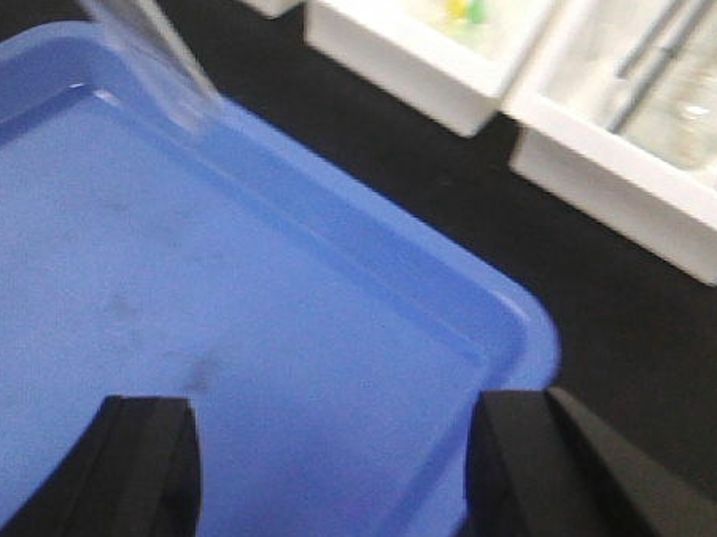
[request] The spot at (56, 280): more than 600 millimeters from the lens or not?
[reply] Nope.
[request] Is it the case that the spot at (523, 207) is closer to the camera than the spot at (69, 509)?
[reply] Nope.
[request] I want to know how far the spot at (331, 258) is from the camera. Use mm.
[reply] 406 millimeters.
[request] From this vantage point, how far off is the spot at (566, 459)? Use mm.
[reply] 103 millimeters.
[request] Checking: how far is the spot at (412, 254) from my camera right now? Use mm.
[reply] 386 millimeters.
